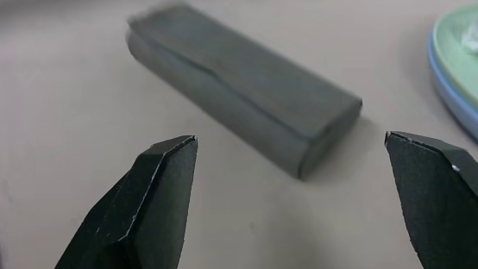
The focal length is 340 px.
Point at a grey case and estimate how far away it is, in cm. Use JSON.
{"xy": [290, 114], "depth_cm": 16.7}
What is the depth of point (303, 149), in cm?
16.0
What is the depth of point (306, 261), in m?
0.146
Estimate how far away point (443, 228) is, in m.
0.073
